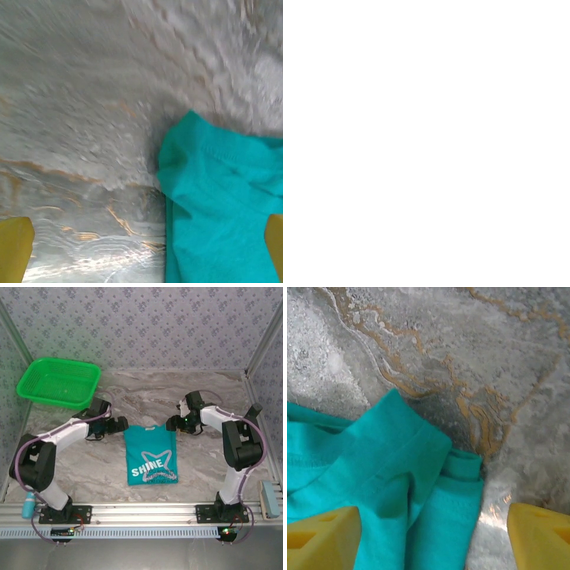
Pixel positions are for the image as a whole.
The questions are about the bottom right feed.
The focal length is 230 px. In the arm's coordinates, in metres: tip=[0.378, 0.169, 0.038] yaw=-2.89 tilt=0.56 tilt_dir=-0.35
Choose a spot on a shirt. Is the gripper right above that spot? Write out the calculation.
Shirt: at (390, 464)
Where the gripper would land: (444, 505)
Offset right in the image ≈ -0.020 m
Offset up in the image ≈ 0.021 m
Image right, in the arm's axes = (cos(yaw), sin(yaw)) = (cos(-2.89), sin(-2.89)) = (-0.969, -0.249)
Image up, in the arm's axes = (-sin(yaw), cos(yaw)) = (0.249, -0.969)
Move = offset right × image right + offset up × image up = -0.020 × (-0.969, -0.249) + 0.021 × (0.249, -0.969) = (0.025, -0.015) m
Goal = tip + move = (0.378, 0.169) + (0.025, -0.015) = (0.403, 0.154) m
Length of the move = √(0.025² + (-0.015)²) = 0.029 m
Lined up (within 0.02 m)? 0.029 ≥ 0.02, so no
